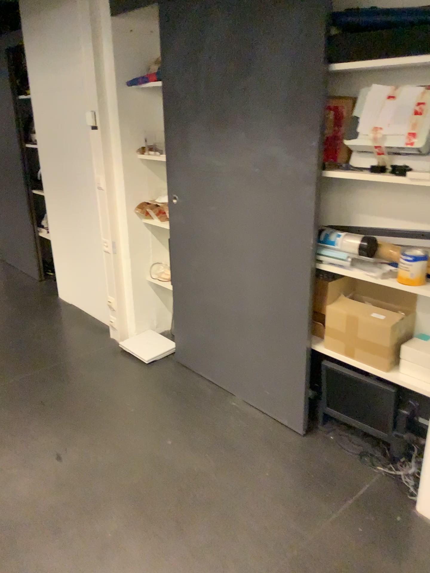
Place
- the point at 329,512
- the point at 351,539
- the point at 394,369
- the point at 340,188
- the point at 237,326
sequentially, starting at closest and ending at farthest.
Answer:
the point at 351,539 → the point at 329,512 → the point at 394,369 → the point at 340,188 → the point at 237,326

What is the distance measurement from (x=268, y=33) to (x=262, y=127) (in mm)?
362

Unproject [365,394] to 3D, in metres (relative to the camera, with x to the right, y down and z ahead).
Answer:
(0.68, 0.51, 2.13)

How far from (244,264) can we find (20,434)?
140 centimetres

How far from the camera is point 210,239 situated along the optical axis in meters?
2.50

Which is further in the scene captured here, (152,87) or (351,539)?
(152,87)

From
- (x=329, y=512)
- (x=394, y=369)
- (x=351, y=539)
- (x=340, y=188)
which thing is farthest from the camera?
(x=340, y=188)

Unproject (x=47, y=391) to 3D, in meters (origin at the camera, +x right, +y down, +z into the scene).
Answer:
(-0.96, 0.64, 2.72)

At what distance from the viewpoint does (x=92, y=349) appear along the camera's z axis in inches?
127

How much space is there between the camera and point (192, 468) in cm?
213

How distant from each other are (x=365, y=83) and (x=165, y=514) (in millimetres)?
1930

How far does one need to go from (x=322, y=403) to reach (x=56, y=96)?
2.73 m

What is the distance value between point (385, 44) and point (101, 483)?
6.66 ft

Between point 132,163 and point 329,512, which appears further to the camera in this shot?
point 132,163

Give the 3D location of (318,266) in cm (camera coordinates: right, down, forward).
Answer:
(47, -6, 213)

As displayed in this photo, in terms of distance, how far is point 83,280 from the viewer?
147 inches

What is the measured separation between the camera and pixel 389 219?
2.02 m

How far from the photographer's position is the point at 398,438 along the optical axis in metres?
2.08

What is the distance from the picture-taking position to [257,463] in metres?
2.15

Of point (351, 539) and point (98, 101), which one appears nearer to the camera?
point (351, 539)

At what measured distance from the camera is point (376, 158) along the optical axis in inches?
70.5

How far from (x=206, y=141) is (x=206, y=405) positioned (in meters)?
1.39

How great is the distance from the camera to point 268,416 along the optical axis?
2.45 metres
